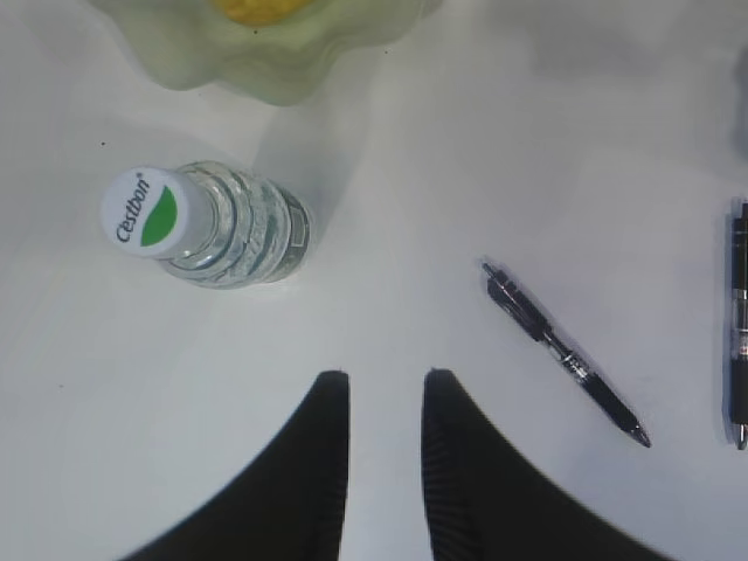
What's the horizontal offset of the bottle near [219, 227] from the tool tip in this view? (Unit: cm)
Seen from the wrist camera, the bottle near [219, 227] is offset from the fingertips by 6.2 cm left.
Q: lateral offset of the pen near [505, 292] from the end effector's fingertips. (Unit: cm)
The off-center distance of the pen near [505, 292] from the gripper centerline is 7.7 cm right.
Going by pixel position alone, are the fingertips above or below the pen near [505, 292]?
In the picture, the fingertips are below the pen near [505, 292].
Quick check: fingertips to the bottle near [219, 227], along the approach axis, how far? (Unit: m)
The forward distance from the fingertips along the gripper's axis to the bottle near [219, 227] is 0.107 m.
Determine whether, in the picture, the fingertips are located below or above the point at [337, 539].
In the picture, the fingertips are above the point at [337, 539].
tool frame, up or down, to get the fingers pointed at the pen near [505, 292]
To aim directly at the pen near [505, 292], the end effector must shift, in its own frame, down.
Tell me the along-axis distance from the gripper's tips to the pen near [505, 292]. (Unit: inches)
The forward offset of the pen near [505, 292] from the gripper's fingertips along the approach axis is 8.8 in.
